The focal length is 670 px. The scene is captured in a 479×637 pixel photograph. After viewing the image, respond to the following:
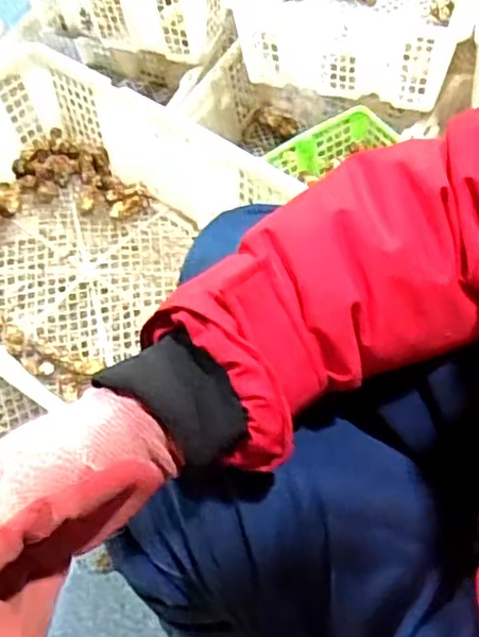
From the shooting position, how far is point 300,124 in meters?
1.167

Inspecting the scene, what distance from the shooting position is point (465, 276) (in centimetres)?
36.3

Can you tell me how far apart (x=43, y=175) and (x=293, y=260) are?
2.176ft

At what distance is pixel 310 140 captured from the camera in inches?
34.59

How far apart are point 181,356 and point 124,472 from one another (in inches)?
2.36

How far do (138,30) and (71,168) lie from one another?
1.037 feet

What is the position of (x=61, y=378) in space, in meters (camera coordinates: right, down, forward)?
(-0.204, 0.067, 0.792)

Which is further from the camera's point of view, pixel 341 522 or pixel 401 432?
pixel 401 432

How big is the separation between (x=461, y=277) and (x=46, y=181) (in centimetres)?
69.8

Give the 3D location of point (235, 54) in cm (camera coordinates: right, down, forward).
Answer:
(-0.6, -42.4, 105.9)

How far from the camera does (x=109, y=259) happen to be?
0.873 meters

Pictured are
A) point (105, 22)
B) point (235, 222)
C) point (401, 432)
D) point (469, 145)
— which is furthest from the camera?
point (105, 22)

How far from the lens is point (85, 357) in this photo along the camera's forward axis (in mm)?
803

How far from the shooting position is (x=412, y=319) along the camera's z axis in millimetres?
360

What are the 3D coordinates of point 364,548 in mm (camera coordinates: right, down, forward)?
(69, 124, 372)

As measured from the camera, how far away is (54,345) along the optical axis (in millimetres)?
811

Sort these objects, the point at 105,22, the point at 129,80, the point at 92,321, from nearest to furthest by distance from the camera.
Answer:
the point at 92,321 → the point at 105,22 → the point at 129,80

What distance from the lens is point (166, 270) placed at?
2.816 ft

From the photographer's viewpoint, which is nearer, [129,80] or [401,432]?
[401,432]

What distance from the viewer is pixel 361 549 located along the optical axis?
0.371m

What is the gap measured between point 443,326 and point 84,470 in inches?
8.03

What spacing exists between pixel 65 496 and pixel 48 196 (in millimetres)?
683

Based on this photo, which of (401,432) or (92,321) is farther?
(92,321)
